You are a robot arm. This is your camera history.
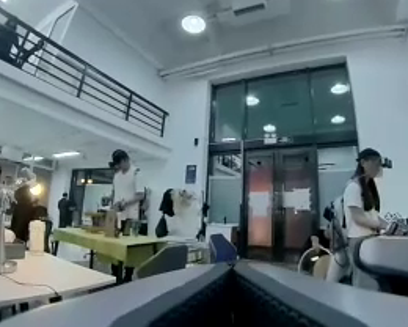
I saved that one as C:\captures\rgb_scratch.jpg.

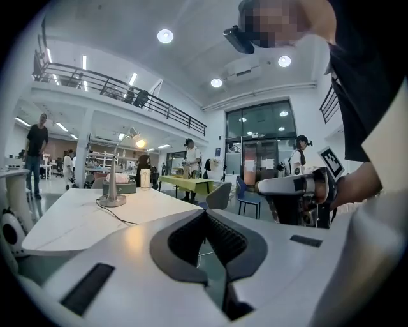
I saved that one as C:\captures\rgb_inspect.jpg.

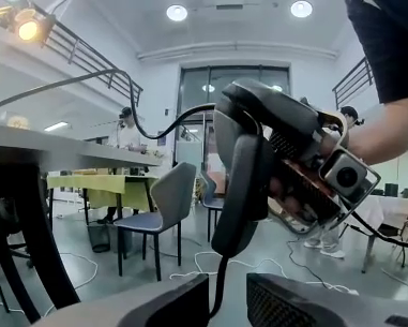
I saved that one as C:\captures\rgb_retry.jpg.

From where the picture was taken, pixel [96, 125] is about 5.13m away.
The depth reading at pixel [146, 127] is 5.10m.
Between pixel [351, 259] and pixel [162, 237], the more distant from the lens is pixel [162, 237].
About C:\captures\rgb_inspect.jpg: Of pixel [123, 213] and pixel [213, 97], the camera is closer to pixel [123, 213].
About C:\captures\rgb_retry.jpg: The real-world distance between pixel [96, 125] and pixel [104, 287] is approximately 5.63m.
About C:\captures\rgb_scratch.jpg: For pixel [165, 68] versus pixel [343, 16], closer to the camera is pixel [343, 16].
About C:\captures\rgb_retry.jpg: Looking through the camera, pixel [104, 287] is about 0.80m away.
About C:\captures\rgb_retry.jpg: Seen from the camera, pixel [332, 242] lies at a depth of 1.33m.
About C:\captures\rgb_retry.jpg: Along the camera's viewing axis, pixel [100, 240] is 1.33m out.
